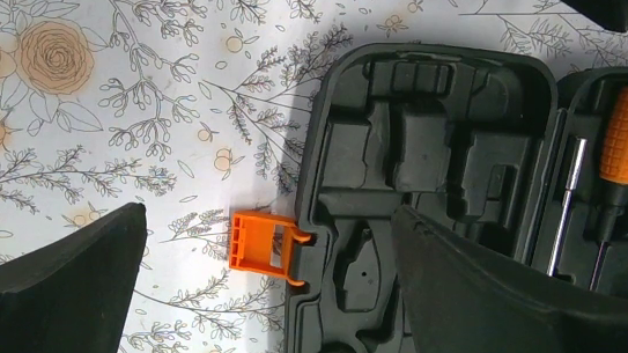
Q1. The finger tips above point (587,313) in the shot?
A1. Yes

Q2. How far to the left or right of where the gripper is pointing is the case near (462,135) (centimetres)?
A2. 11.5 cm right

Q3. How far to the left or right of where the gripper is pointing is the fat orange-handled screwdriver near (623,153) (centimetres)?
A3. 22.3 cm right

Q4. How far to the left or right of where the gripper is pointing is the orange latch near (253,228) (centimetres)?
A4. 1.1 cm left

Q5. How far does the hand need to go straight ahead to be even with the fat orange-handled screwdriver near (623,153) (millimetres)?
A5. 100 mm

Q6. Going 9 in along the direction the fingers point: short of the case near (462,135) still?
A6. No

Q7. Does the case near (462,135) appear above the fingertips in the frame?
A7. Yes

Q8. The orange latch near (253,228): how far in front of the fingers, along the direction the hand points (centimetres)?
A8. 6.1 cm

